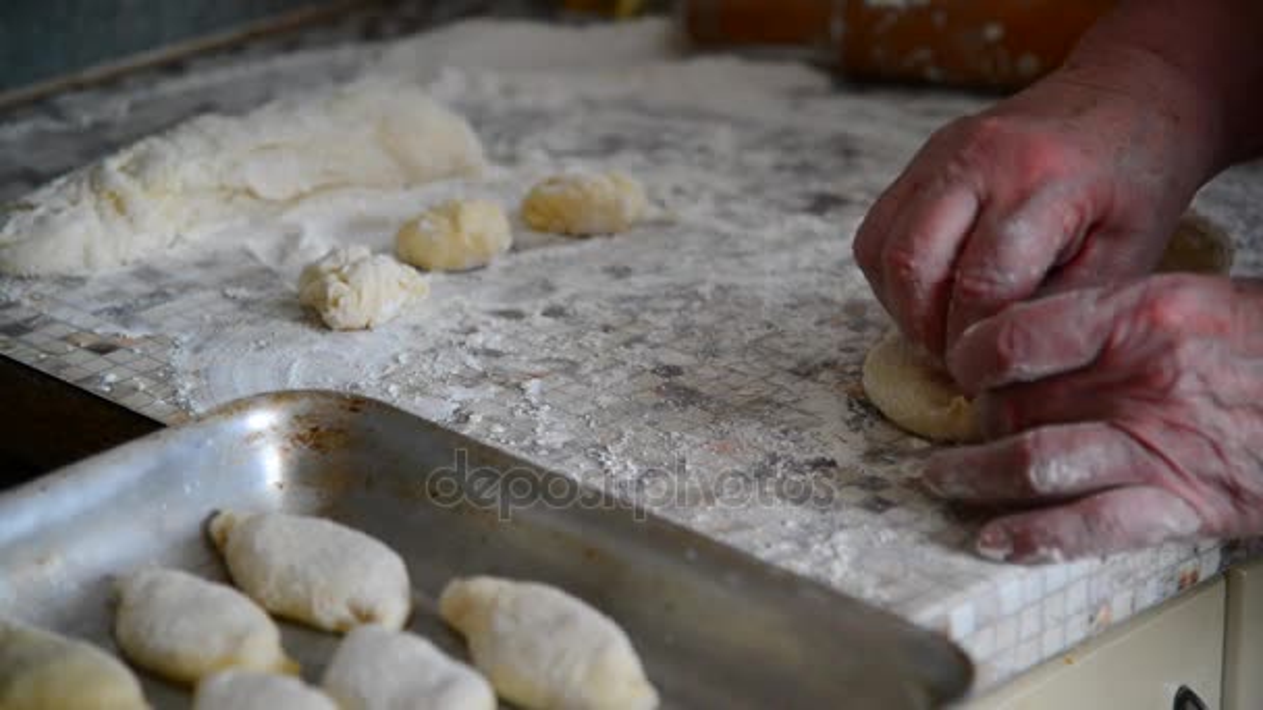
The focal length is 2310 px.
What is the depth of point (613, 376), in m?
1.17
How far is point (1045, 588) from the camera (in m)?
0.97
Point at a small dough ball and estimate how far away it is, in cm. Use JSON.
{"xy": [314, 569], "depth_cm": 98.2}
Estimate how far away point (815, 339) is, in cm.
121.4
